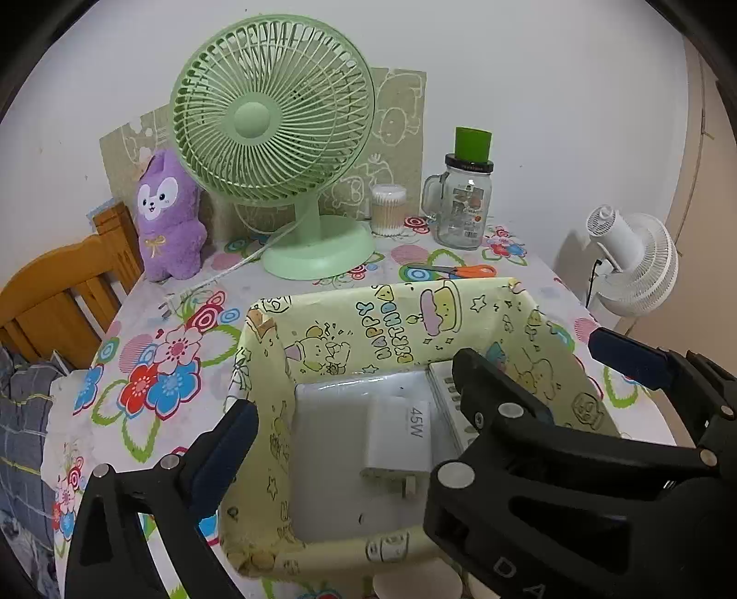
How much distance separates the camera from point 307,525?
151 millimetres

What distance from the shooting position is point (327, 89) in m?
0.18

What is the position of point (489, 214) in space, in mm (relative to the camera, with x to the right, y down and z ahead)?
(256, -231, 543)

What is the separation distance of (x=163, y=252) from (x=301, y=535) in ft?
1.36

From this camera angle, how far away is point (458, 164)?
0.33 m

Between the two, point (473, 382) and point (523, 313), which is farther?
point (523, 313)

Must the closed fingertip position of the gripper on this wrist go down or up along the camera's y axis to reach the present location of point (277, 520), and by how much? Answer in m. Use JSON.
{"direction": "down", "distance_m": 0.071}

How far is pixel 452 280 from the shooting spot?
19.2 centimetres

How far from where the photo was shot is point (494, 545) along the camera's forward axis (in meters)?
0.04

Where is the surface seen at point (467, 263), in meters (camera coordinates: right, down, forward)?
(0.139, -0.085, 0.389)

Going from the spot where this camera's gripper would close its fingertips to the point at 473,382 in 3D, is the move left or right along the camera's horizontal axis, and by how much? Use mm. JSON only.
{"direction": "right", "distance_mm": 35}

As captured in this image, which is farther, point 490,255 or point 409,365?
point 490,255

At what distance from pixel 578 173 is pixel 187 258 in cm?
84.8

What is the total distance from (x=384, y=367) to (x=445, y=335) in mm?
55

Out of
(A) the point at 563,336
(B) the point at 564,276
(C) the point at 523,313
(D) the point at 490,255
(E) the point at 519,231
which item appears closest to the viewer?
(C) the point at 523,313

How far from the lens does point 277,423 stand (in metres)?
0.17

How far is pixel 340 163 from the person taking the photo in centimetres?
25.3

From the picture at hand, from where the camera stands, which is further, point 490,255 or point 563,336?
point 490,255

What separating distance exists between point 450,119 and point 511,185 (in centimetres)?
20.3

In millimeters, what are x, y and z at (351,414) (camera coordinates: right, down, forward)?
(-15, 73, 215)

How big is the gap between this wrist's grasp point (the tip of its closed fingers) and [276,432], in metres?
0.07

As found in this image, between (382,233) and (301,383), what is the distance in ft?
1.00

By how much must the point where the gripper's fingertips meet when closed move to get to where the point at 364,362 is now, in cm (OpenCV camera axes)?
(-0.5, -0.3, 8.8)

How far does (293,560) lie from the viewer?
0.235 feet

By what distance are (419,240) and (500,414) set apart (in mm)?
405

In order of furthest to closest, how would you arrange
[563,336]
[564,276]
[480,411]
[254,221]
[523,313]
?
[564,276] → [254,221] → [563,336] → [523,313] → [480,411]

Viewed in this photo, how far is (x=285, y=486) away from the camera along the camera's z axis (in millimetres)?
149
